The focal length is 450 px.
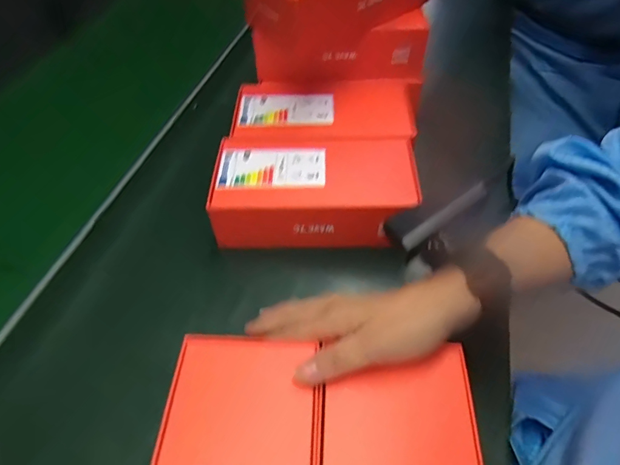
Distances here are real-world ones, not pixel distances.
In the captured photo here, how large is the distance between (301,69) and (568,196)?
0.963 ft

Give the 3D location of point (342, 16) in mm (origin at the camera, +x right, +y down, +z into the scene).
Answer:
(31, -208, 428)

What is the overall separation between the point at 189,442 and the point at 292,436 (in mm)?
59

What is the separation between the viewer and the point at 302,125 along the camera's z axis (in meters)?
0.443

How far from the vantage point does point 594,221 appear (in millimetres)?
275

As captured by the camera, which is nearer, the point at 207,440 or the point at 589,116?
the point at 207,440

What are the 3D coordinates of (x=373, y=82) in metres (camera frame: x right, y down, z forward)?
(0.068, -0.161, 0.477)

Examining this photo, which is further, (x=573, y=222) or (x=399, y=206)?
(x=399, y=206)

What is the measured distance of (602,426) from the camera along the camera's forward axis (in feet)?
0.728

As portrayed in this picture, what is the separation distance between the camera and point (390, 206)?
37.4 cm

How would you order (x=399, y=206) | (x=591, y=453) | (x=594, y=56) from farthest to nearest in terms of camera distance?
(x=594, y=56)
(x=399, y=206)
(x=591, y=453)

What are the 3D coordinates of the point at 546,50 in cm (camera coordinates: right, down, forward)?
(37.5, -29.0, 70.7)

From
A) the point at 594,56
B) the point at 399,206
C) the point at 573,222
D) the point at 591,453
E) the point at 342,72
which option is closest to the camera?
the point at 591,453

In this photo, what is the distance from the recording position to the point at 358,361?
10.50 inches

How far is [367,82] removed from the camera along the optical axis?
1.575ft

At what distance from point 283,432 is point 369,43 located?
38.0 centimetres

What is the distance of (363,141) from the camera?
17.01 inches

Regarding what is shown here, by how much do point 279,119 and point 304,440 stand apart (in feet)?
0.997

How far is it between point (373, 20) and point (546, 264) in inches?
11.50

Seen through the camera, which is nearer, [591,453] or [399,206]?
[591,453]

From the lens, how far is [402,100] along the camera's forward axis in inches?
18.30

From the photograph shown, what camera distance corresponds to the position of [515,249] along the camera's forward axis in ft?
0.940

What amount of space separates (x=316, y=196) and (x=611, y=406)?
0.246 meters
